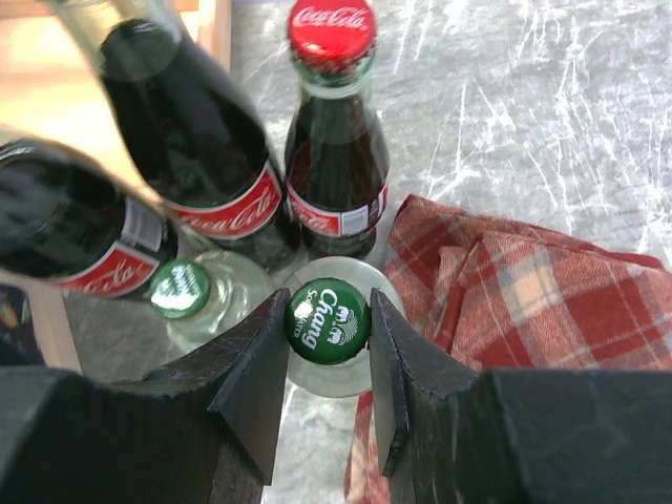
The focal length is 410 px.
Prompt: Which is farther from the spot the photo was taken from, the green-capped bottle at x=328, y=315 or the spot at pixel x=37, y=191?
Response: the spot at pixel x=37, y=191

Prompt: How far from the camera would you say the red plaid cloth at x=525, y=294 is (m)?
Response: 0.311 m

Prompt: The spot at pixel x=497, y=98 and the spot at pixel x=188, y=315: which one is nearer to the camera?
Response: the spot at pixel x=188, y=315

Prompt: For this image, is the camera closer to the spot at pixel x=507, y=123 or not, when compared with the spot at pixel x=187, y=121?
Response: no

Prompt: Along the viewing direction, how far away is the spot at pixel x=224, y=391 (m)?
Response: 0.074 m

